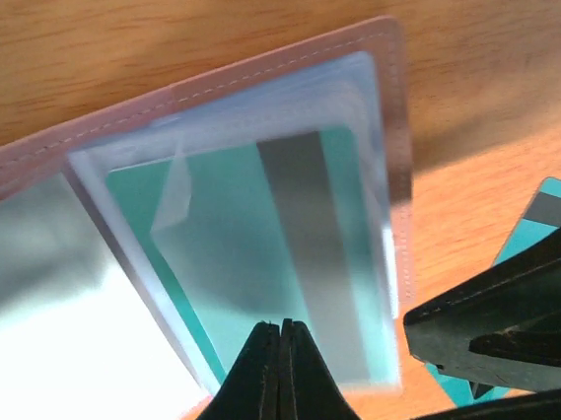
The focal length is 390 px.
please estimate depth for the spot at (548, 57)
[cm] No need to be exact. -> roughly 12 centimeters
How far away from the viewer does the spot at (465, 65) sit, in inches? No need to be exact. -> roughly 5 inches
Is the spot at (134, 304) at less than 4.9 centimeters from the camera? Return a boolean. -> false
